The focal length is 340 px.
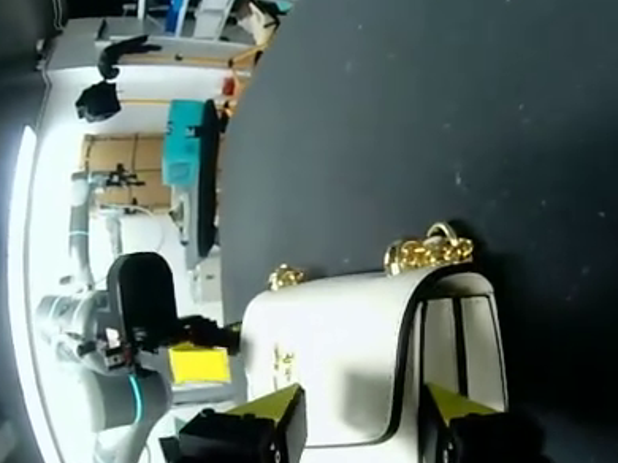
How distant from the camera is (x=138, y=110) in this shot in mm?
2815

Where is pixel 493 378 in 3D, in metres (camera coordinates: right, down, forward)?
(0.065, 0.053, 0.099)

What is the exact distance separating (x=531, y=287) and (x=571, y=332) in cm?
2.4

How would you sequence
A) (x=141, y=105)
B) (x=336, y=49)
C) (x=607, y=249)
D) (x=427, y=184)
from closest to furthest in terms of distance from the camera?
1. (x=607, y=249)
2. (x=427, y=184)
3. (x=336, y=49)
4. (x=141, y=105)

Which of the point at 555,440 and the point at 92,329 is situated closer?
the point at 555,440

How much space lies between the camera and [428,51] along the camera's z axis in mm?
157

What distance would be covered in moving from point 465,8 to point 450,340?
6.26 inches

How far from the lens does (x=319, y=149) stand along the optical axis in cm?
27.8

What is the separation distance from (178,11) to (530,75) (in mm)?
3549

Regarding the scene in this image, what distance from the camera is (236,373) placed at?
0.614 meters

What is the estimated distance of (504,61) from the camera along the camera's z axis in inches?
4.44

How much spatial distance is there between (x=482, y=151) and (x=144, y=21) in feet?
13.064

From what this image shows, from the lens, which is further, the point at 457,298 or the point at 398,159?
the point at 398,159

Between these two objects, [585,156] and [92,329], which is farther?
[92,329]

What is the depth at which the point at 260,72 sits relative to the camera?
0.489 meters

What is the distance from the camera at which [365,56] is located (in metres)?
0.216

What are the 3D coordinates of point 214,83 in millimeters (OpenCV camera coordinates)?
(-1064, -1604, 3302)

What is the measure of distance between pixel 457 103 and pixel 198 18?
3.459 m

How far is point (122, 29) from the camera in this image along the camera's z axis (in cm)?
275.2

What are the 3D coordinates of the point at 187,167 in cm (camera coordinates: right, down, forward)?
(-54.2, -28.7, 140.5)

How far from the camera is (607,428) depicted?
0.208 feet

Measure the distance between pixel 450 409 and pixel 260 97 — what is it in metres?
0.485

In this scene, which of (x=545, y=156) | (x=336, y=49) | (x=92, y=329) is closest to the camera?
(x=545, y=156)
